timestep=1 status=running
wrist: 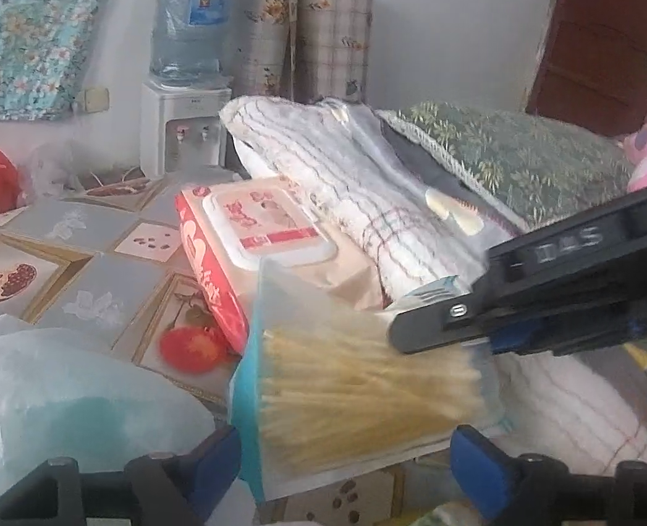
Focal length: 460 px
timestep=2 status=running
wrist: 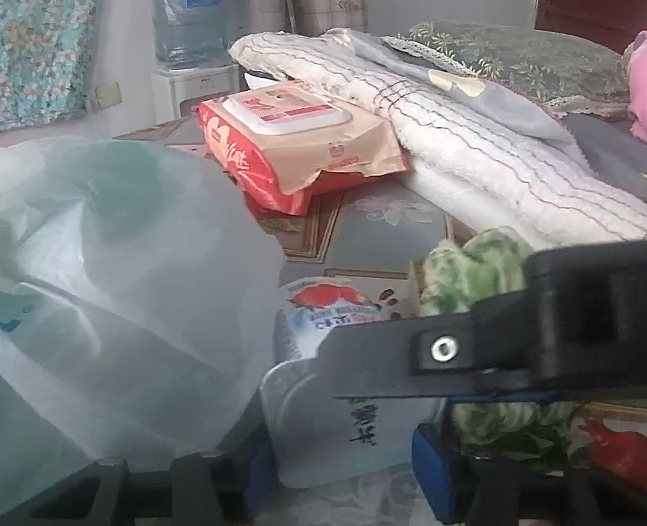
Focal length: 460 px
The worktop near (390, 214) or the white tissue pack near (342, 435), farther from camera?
The worktop
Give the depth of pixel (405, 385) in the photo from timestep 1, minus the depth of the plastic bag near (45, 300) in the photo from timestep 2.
2.8 inches
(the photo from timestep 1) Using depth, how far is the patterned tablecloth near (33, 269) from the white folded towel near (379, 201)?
11.7 inches
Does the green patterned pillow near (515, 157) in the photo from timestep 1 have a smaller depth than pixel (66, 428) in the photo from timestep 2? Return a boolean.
False
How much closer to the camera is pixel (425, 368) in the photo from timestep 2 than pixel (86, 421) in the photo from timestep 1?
1.2 inches
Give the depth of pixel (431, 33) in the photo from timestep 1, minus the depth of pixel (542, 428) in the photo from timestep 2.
70.7 inches
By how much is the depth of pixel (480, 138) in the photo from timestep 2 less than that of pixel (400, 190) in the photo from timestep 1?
4.0 inches
